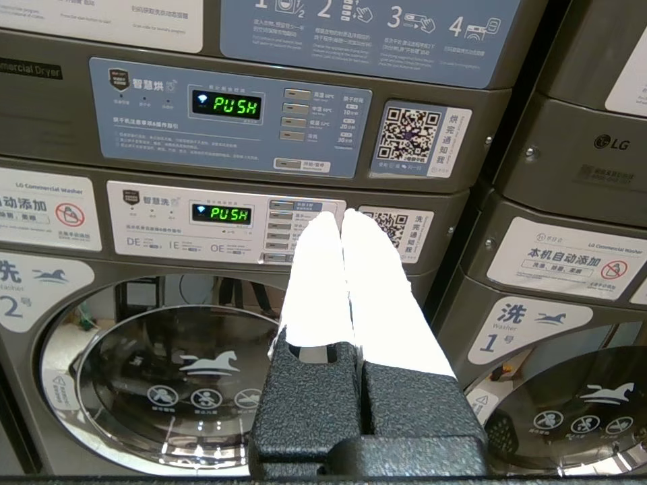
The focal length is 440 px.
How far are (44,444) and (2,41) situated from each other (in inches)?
29.51

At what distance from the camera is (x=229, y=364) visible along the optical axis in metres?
0.714

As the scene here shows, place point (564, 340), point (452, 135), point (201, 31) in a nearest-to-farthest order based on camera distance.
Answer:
1. point (201, 31)
2. point (452, 135)
3. point (564, 340)

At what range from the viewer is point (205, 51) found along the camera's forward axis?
0.415 meters

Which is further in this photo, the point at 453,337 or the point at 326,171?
the point at 453,337

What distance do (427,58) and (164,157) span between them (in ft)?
0.961

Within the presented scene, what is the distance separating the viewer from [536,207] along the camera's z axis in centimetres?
55.9

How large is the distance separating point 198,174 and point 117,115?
0.332 ft

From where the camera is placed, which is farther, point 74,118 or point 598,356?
point 598,356

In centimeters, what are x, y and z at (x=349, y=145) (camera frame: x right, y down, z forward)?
(2.8, -10.8, 49.0)

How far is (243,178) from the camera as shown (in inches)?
19.59

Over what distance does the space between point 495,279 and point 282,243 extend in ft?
1.000

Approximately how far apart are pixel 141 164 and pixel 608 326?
70.0 cm

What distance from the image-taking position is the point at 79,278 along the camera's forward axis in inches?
22.22

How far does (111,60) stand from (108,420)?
626 mm

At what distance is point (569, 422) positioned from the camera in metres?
0.848

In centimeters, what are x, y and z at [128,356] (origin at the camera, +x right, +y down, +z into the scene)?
(-30.7, 18.0, 67.7)

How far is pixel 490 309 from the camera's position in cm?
65.6

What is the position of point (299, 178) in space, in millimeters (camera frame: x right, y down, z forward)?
(-28, -73, 506)

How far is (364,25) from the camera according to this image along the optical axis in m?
0.418

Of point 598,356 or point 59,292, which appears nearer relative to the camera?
point 59,292

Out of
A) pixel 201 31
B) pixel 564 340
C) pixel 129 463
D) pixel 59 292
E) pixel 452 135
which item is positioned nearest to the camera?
pixel 201 31

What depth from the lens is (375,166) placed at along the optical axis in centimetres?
51.4
